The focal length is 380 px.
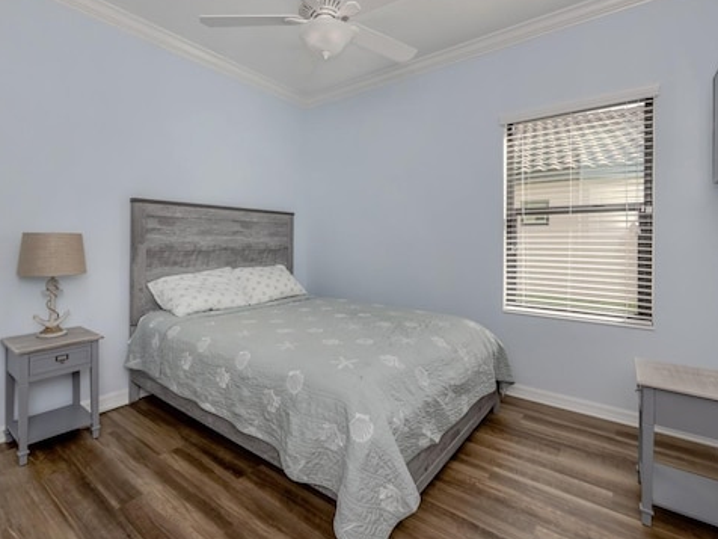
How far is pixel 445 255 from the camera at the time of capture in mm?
3205

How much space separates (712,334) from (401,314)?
185 cm

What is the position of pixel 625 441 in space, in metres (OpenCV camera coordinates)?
(1.58, 1.02, 2.25)

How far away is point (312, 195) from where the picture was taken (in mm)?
4175

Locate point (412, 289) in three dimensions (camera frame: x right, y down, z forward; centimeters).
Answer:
(48, 18, 342)

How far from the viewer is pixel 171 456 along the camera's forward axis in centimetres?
211

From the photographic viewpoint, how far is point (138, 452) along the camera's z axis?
2.15m

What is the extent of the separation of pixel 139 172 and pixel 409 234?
7.28 ft

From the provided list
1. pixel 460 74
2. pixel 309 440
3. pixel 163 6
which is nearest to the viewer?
pixel 309 440

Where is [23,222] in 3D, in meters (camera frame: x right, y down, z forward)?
(-2.03, -0.28, 2.29)

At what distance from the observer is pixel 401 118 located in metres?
3.43

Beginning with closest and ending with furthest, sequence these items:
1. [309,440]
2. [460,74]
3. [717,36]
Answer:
[309,440], [717,36], [460,74]

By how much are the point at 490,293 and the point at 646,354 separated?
1.04m

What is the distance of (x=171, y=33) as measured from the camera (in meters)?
2.90

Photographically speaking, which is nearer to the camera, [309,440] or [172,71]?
[309,440]

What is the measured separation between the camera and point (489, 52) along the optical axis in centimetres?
295

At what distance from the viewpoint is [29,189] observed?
7.56 feet

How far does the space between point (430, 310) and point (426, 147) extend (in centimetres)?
142

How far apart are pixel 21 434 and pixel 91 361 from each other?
450 millimetres

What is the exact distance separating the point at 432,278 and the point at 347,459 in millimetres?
2078

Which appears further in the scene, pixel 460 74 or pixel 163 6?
pixel 460 74

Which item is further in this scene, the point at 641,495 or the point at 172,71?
the point at 172,71

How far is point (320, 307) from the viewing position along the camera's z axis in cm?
310
